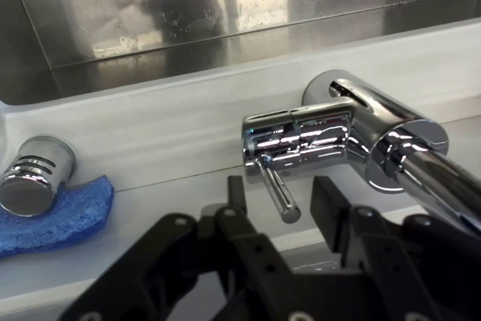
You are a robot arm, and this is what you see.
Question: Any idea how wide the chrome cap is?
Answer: 38 mm.

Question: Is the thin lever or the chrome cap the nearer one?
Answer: The thin lever.

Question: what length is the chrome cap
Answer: 67 mm.

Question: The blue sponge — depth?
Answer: 235 mm.

